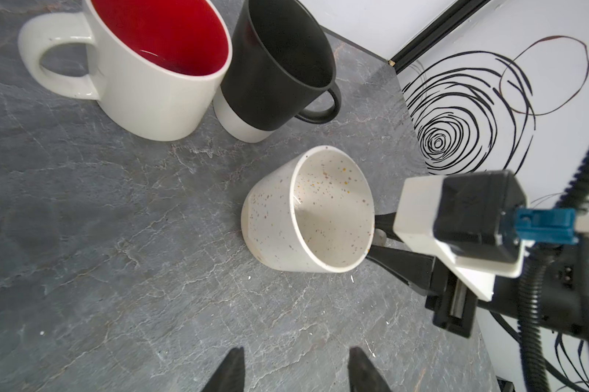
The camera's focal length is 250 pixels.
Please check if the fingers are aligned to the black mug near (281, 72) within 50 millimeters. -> no
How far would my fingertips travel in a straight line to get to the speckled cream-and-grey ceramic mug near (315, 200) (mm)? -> 164 millimeters
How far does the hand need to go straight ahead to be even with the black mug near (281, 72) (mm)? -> 146 millimeters
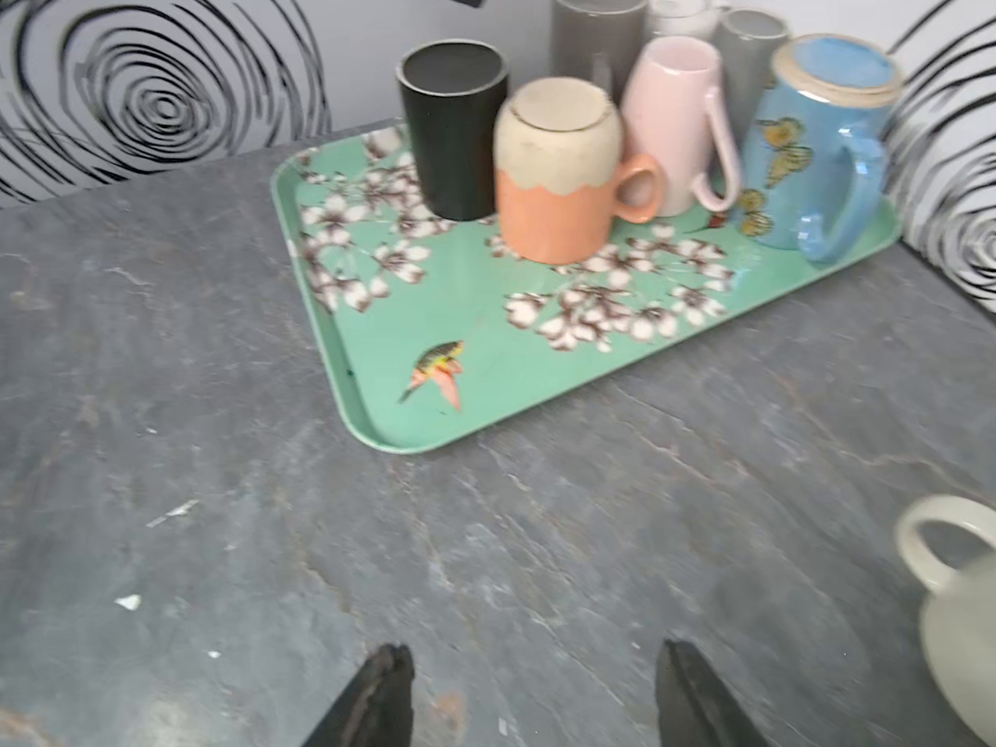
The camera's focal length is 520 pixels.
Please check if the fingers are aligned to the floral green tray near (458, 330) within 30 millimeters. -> no
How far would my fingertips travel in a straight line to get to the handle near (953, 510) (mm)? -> 234 millimeters
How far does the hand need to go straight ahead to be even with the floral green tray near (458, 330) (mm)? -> 273 millimeters
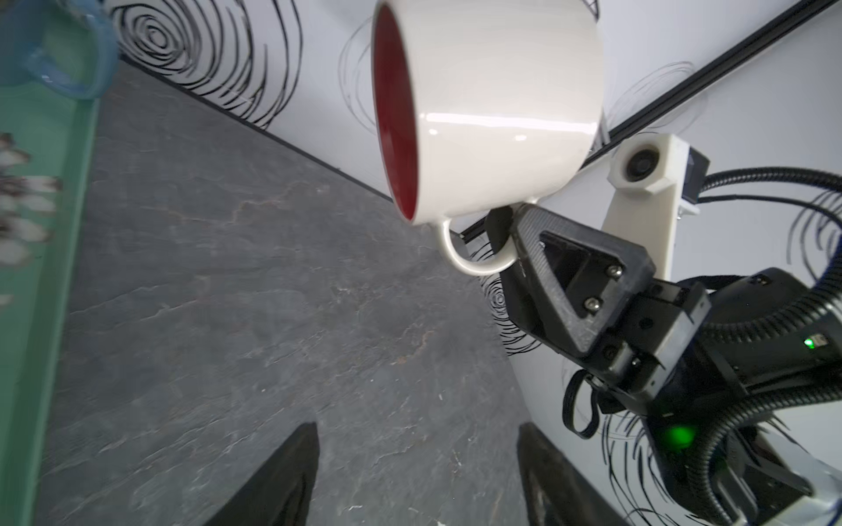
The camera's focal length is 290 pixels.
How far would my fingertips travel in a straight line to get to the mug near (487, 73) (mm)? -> 112 millimeters
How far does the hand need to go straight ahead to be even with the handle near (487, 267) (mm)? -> 74 millimeters
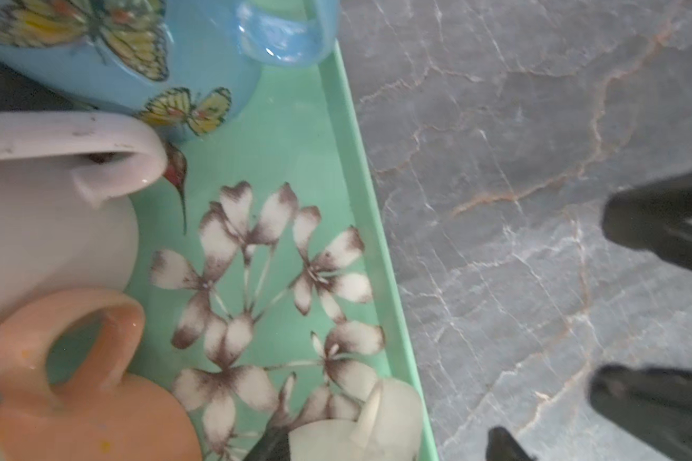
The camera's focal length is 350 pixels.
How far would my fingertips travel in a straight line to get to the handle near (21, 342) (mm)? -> 113 millimeters
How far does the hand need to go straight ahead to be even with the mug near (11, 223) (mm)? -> 41 millimeters
